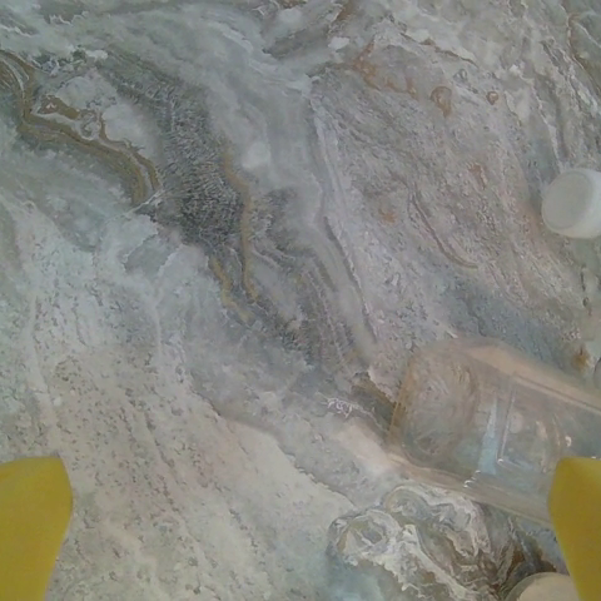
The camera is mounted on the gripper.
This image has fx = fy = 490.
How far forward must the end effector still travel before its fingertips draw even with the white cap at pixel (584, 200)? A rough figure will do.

155 millimeters

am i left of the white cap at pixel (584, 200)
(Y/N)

Y

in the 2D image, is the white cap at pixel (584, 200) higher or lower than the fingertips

higher

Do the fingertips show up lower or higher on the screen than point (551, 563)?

higher

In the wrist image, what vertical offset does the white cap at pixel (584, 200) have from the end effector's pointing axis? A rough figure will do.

17 millimeters up

